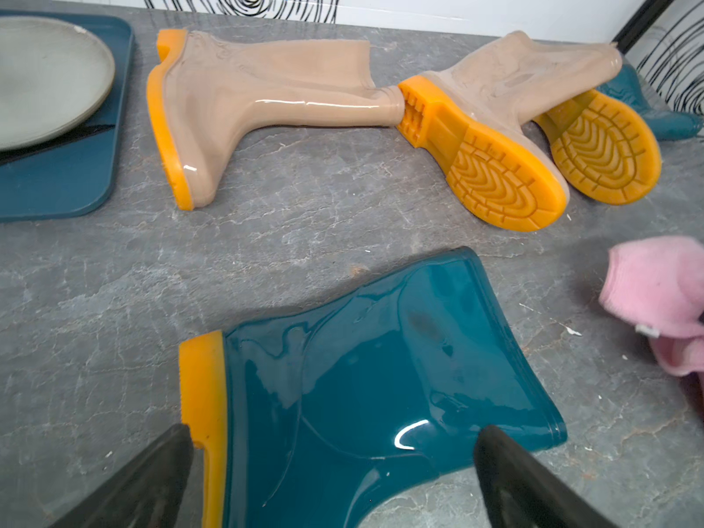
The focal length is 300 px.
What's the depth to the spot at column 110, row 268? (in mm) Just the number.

256

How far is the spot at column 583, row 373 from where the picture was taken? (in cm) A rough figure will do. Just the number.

30

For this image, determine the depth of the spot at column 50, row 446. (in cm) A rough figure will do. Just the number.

20

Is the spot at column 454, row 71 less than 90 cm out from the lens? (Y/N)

Y

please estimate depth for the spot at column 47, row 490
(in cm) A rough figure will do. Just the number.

19

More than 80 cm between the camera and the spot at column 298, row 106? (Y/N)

N

